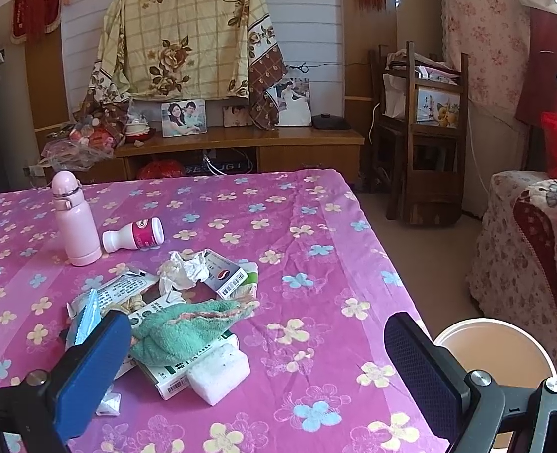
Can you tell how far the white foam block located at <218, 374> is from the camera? 0.253 m
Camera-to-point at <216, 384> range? 0.249 m
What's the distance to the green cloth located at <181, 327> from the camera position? 0.261 m
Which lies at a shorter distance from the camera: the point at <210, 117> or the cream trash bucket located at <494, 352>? the cream trash bucket located at <494, 352>
